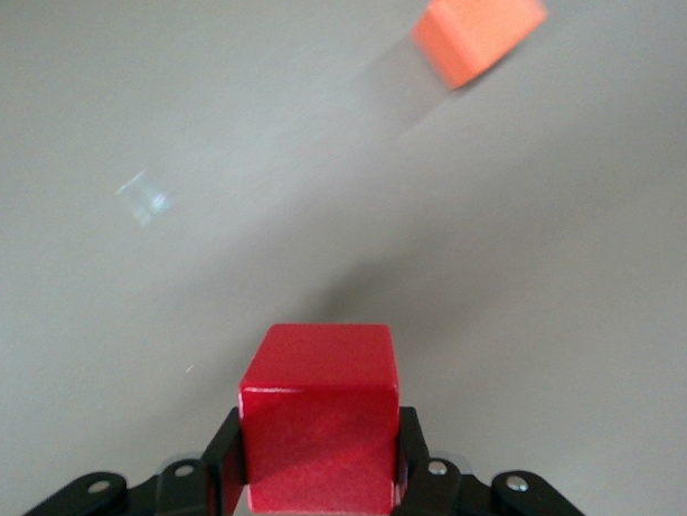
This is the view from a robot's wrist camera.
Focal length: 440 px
Estimate the camera's range to the surface at x=95, y=431. Give it in inches. Round it. Digits only.

12

Find the distance between the surface at x=631, y=403 and the camera. Give it in inches. Round it. Digits only.

14

Give the depth of the surface at x=109, y=338 relative to the camera. Give it in inches. Round it. Digits only.

12

